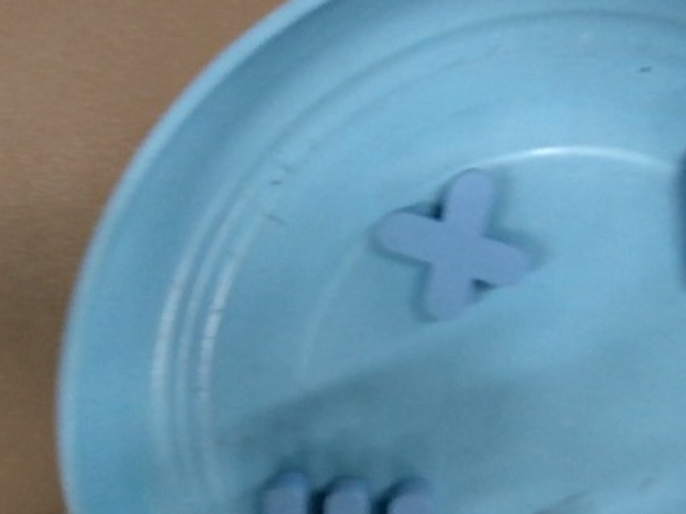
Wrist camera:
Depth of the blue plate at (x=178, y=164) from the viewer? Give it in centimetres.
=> Approximately 14.1 cm.
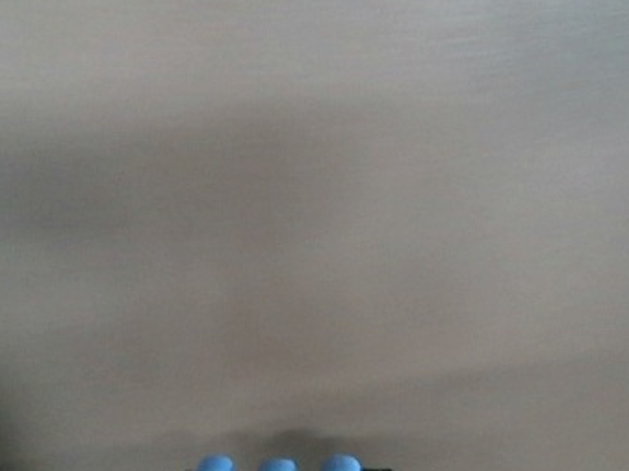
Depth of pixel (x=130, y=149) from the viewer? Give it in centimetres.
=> Approximately 16.1 cm.
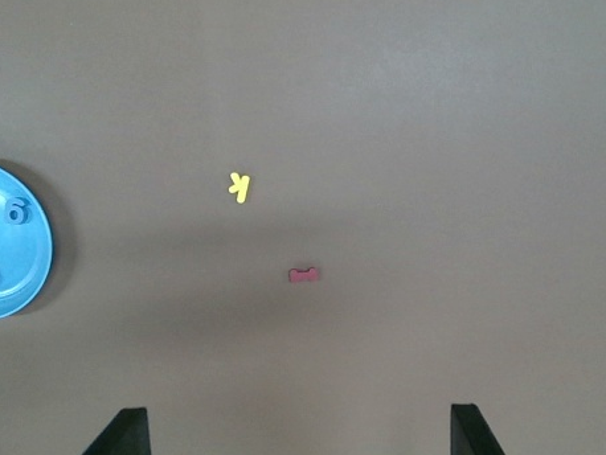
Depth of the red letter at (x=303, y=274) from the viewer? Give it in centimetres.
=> Approximately 63.1 cm.
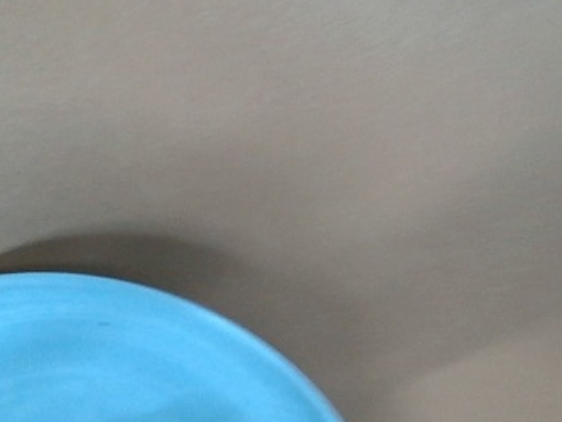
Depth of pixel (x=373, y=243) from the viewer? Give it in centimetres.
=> Approximately 20.8 cm.
